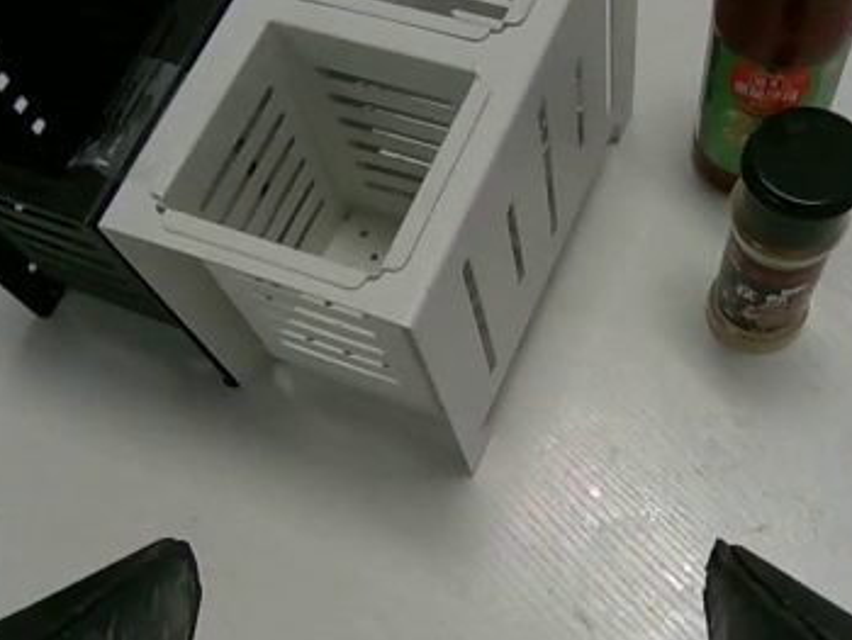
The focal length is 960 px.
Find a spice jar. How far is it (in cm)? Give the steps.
Position in the image: (806, 176)
Edges: (730, 204), (831, 253)
Apparent size = √((831 - 730)² + (253 - 204)²) = 112 px
Physical size ≈ 3.7 cm
Distance from the camera = focal length × physical size / apparent size = 960 × 3.7 / 112 = 31.7 cm
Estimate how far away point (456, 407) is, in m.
0.33
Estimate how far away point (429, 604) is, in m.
0.37
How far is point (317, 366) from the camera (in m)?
0.38
